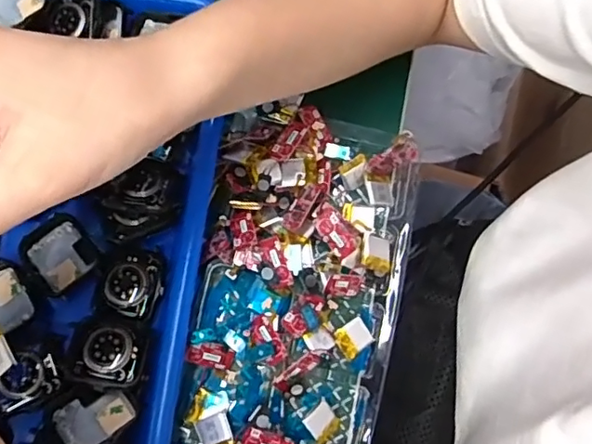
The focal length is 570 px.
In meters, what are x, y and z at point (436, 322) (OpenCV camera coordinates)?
(0.105, 0.075, 0.423)

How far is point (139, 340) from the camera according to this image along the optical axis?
302 mm

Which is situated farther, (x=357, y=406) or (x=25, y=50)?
(x=357, y=406)

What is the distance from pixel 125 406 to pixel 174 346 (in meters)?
0.04

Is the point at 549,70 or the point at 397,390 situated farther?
the point at 397,390

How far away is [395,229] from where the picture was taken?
1.144ft

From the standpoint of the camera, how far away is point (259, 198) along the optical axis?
1.121ft

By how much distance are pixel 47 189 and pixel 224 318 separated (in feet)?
0.55

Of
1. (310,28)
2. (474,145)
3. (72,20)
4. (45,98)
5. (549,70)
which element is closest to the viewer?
(45,98)

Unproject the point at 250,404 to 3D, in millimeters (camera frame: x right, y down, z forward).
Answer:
(-26, 104, 322)

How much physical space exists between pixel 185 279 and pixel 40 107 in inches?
6.37

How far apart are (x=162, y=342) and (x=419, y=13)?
0.751ft

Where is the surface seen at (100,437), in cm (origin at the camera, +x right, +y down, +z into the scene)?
(-9.8, 10.9, 28.2)

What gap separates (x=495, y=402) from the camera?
1.115 ft

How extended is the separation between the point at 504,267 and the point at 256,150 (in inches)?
6.39

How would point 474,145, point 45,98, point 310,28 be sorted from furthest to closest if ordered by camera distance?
point 474,145
point 310,28
point 45,98

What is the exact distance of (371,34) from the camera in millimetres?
297

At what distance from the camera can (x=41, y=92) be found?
0.18 meters

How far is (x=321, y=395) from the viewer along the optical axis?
0.33m

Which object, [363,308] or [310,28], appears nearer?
[310,28]

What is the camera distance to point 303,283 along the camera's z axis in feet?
1.07

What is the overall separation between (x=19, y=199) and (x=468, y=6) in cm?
24.6

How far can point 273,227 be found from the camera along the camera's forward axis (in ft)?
1.12
